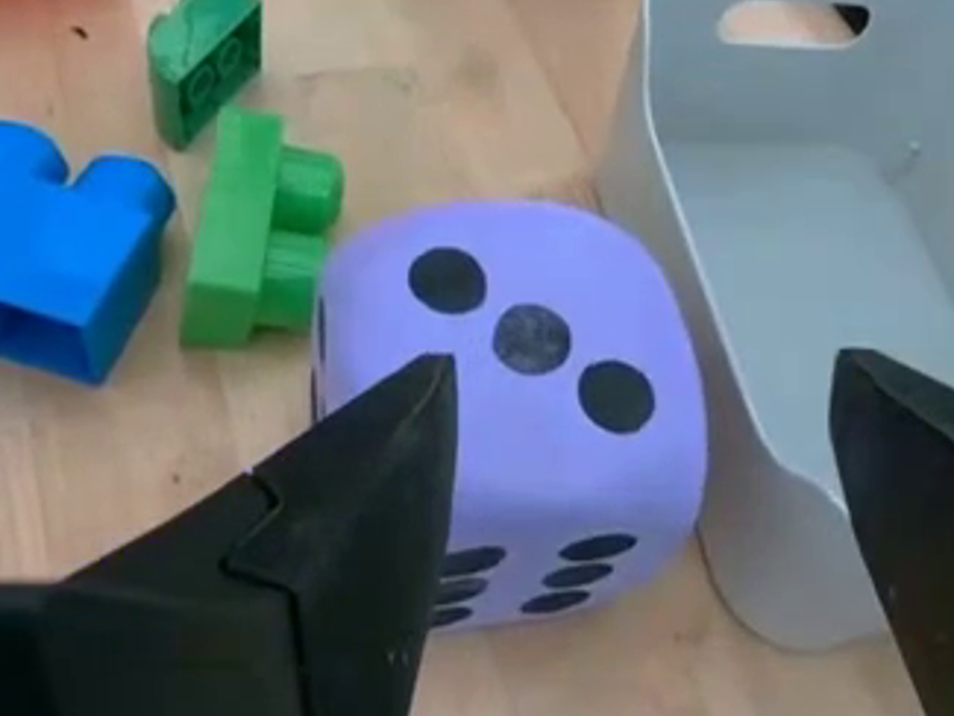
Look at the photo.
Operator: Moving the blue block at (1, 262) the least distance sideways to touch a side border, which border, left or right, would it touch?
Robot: left
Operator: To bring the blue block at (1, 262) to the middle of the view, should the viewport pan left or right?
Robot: left
